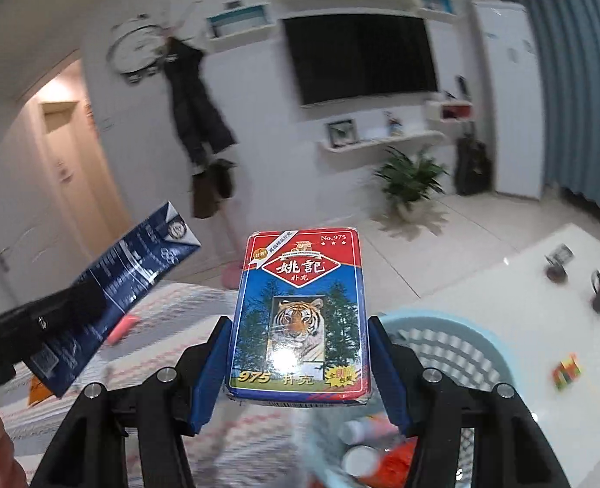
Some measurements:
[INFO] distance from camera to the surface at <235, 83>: 139.6 centimeters
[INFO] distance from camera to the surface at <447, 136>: 179.2 centimeters
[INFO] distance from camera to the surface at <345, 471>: 26.4 centimeters
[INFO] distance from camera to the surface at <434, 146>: 181.6 centimeters
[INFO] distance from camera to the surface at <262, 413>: 20.5 centimeters
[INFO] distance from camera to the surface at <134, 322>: 32.8 centimeters
